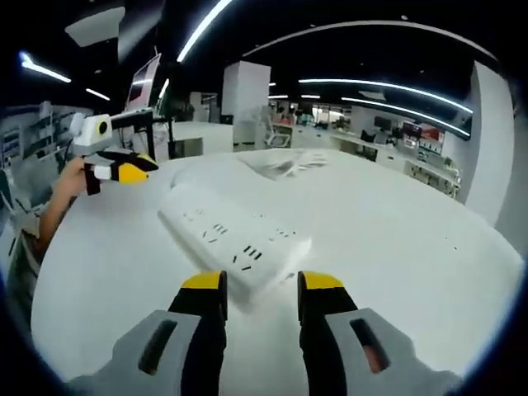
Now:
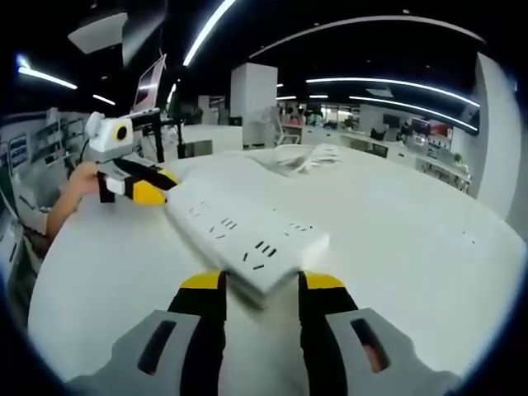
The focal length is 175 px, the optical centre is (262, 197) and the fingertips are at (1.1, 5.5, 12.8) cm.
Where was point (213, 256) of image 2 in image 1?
[206, 257]
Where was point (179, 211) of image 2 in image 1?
[173, 215]
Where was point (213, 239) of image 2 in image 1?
[205, 242]
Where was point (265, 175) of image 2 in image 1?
[253, 179]
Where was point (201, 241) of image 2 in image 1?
[195, 243]
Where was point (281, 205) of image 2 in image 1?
[268, 210]
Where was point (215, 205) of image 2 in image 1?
[207, 211]
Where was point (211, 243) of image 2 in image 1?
[204, 246]
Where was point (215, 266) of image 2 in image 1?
[208, 267]
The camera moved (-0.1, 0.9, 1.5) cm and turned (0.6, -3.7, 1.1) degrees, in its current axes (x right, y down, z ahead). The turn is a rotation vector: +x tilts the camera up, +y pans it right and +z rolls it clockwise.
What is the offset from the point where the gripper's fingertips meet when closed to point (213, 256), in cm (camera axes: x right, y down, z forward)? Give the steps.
Same point in image 1: (206, 257)
Lens distortion: small
Corrected for the turn = (206, 257) rotated by (-0.6, 3.7, -1.1) degrees = (219, 259)
Disparity in x = 219 - 213 = 6 px, too small to triangulate
Estimated depth ≈ 13.8 cm
Right of the camera ≈ -4.2 cm
Down from the camera ≈ 4.9 cm
From the fingertips = (right, down, depth) - fingertips = (-4.2, 4.9, 13.8) - (1.1, 5.5, 12.8) = (-5.3, -0.6, 1.0) cm
Between the fingers? no
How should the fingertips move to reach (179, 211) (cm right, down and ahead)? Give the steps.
Same point in image 1: (173, 215)
Lens distortion: small
Corrected for the turn = (173, 215) rotated by (-0.6, 3.7, -1.1) degrees = (187, 218)
Disparity in x = 187 - 179 = 8 px, too small to triangulate
Estimated depth ≈ 18.7 cm
Right of the camera ≈ -9.7 cm
Down from the camera ≈ 1.6 cm
From the fingertips = (right, down, depth) - fingertips = (-9.7, 1.6, 18.7) - (1.1, 5.5, 12.8) = (-10.8, -3.9, 5.9) cm
Between the fingers? no
